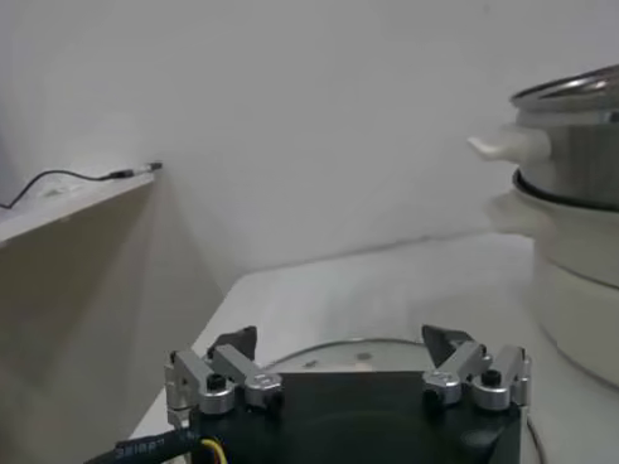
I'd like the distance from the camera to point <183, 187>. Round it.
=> Around 73 cm.
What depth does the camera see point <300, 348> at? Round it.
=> Around 47 cm.
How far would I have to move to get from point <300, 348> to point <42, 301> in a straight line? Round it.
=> Around 65 cm.
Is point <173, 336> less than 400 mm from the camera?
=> Nope.
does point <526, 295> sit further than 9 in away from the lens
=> Yep.
